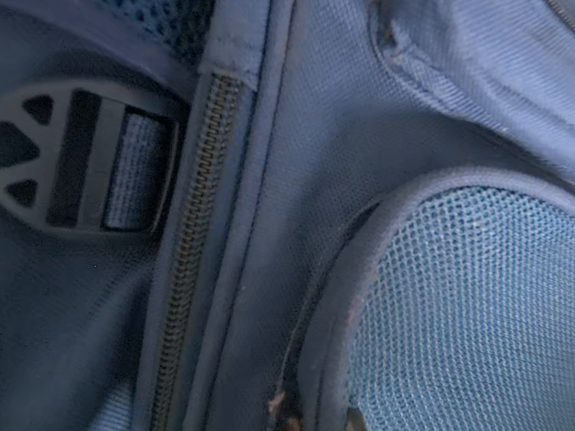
- distance from camera to the spot at pixel x=181, y=91: 92 millimetres
- the spot at pixel x=19, y=177 camera depth: 83 millimetres
- the spot at pixel x=572, y=137 z-depth: 118 millimetres
- the spot at pixel x=302, y=180 z distance from camera: 91 millimetres
